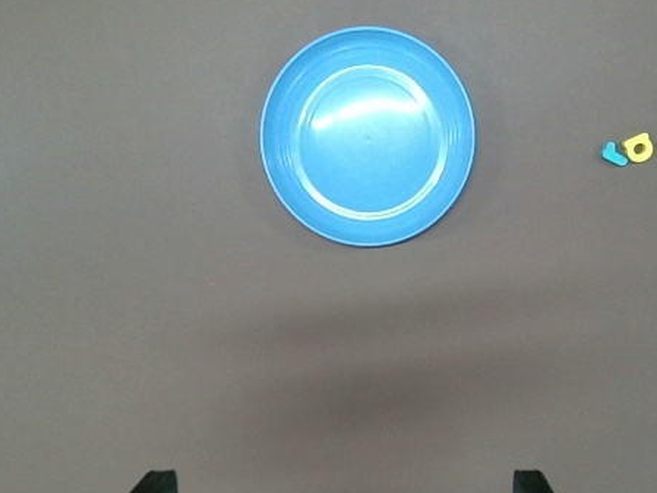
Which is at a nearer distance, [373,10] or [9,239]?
[373,10]

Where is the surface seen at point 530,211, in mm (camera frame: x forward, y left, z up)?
(540, -198, 34)

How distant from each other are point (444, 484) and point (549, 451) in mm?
117

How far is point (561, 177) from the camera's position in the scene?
53.3 centimetres

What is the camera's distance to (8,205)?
1.946 ft

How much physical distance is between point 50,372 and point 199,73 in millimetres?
343

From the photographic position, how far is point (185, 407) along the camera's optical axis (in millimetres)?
601

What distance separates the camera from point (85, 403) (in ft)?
2.01

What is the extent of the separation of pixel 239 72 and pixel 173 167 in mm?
112

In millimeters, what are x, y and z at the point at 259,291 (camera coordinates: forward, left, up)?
(578, 68, -46)

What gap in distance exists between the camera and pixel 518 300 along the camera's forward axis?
55.2 centimetres

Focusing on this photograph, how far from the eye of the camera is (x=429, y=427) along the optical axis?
0.58 meters

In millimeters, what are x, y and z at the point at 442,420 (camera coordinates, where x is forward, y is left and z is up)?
(574, -119, -181)

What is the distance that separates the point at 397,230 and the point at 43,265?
0.36 metres

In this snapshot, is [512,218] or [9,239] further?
[9,239]

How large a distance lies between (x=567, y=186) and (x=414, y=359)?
0.23 m

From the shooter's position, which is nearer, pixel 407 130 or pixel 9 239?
pixel 407 130

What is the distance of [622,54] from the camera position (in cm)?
51.4

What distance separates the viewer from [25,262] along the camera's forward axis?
0.60 meters

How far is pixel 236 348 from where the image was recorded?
23.13 inches

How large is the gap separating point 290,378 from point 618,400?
0.34m
